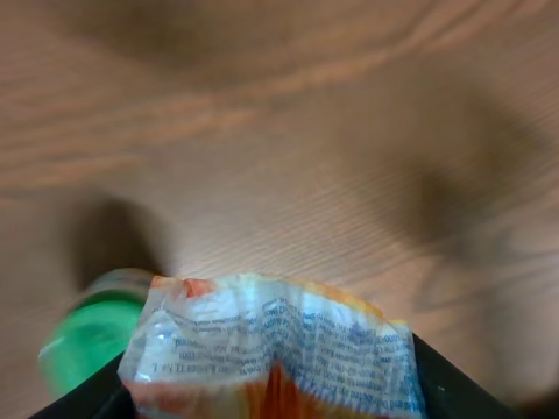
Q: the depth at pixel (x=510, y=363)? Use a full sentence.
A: Pixel (x=510, y=363) appears at a camera distance of 382 millimeters.
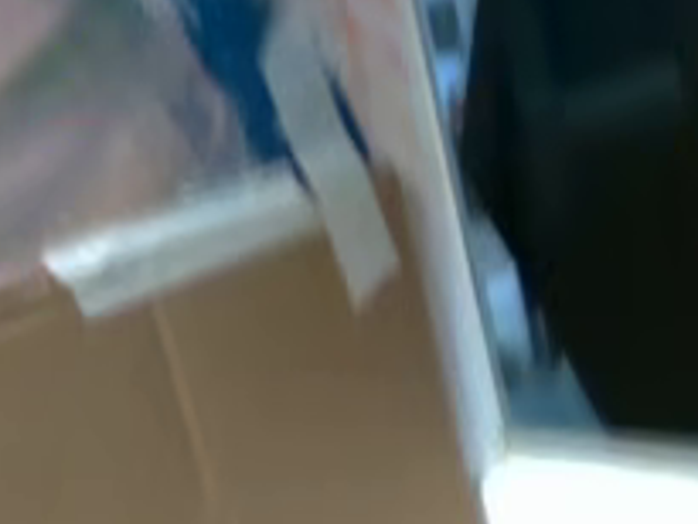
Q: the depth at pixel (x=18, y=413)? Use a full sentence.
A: Pixel (x=18, y=413) appears at a camera distance of 592 millimeters.
